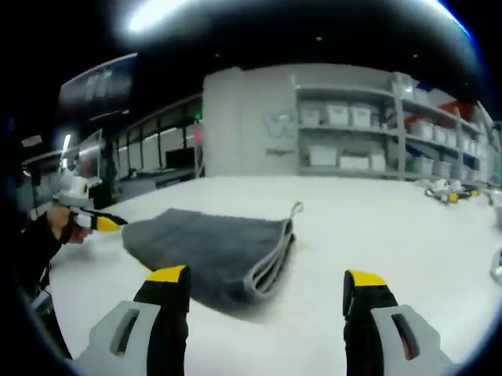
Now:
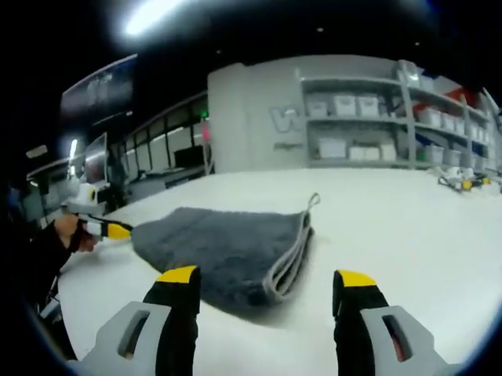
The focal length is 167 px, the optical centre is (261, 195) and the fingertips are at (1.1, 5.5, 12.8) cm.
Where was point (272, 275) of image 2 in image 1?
[252, 275]
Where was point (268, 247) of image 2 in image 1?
[251, 250]
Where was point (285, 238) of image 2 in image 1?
[267, 242]
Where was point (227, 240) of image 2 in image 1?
[215, 241]
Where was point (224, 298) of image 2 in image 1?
[210, 294]
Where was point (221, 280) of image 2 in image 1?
[207, 278]
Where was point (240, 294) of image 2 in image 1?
[224, 291]
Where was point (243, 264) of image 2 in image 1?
[228, 264]
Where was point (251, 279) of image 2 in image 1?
[234, 278]
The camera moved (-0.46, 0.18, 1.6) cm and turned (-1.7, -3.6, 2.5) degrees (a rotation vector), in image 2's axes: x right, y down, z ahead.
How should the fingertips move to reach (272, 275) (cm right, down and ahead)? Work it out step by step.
Match in image 1: (252, 275)
Lens distortion: small
Without the rotation = (252, 275) rotated by (1.7, 3.6, -2.5) degrees = (266, 269)
Shift in x = 266 − 272 = -6 px, too small to triangulate
Depth ≈ 13.3 cm
Right of the camera ≈ 0.9 cm
Down from the camera ≈ 7.0 cm
From the fingertips = (right, down, depth) − fingertips = (0.9, 7.0, 13.3) − (1.1, 5.5, 12.8) = (-0.2, 1.5, 0.5) cm
Between the fingers? maybe
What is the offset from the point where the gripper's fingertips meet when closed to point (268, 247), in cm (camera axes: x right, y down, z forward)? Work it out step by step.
Match in image 1: (251, 250)
Lens distortion: small
Without the rotation = (251, 250) rotated by (1.7, 3.6, -2.5) degrees = (264, 245)
Shift in x = 264 − 268 = -4 px, too small to triangulate
Depth ≈ 20.2 cm
Right of the camera ≈ 0.9 cm
Down from the camera ≈ 6.6 cm
From the fingertips = (right, down, depth) − fingertips = (0.9, 6.6, 20.2) − (1.1, 5.5, 12.8) = (-0.2, 1.1, 7.4) cm
Between the fingers? no
